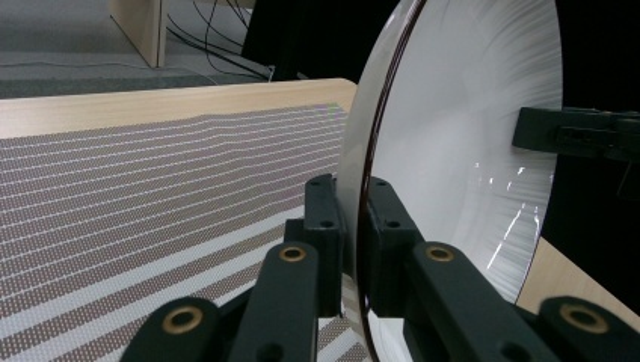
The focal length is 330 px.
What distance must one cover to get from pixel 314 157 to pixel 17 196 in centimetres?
26.6

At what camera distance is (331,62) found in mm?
1415

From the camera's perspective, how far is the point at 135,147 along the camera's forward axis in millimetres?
303

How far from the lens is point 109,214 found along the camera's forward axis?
0.803ft

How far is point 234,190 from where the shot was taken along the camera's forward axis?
0.31 m

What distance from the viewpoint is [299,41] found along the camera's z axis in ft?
4.63

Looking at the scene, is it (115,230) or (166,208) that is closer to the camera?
(115,230)

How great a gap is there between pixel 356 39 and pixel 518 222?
49.38 inches

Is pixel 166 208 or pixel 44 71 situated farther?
pixel 44 71

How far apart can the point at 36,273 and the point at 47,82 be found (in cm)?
142.2

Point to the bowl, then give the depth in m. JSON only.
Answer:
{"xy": [467, 128], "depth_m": 0.180}

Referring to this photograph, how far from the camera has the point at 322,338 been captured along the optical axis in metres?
0.23

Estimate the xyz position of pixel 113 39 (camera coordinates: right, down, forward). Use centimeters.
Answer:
(-101.7, -69.8, 160.2)

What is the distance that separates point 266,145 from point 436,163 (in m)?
0.24

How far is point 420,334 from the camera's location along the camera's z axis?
0.07 meters

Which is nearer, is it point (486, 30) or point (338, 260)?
point (338, 260)

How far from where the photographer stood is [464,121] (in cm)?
17.6

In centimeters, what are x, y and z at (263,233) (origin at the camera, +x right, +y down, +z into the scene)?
(-4.9, 4.5, 28.4)
